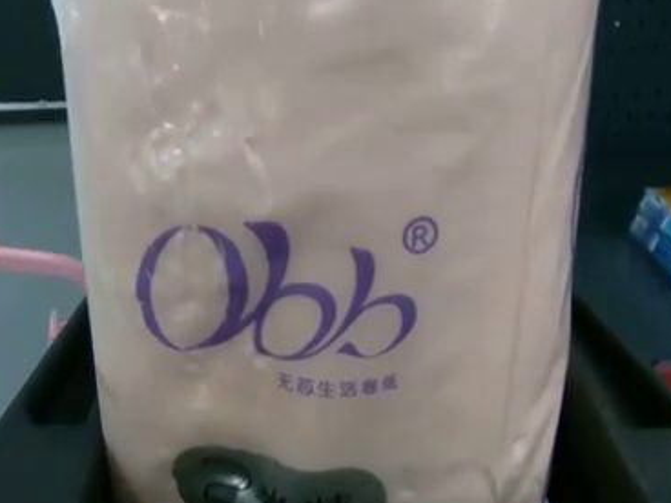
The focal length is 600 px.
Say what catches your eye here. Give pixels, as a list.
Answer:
- plastic-wrapped roll pack [323,245]

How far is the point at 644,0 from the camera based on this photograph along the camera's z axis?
1.912ft

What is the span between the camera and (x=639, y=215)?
58.4 centimetres

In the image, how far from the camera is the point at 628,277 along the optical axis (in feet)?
1.82

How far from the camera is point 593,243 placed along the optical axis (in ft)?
1.94

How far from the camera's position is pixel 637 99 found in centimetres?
62.8

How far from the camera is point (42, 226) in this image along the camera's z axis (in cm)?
199.1
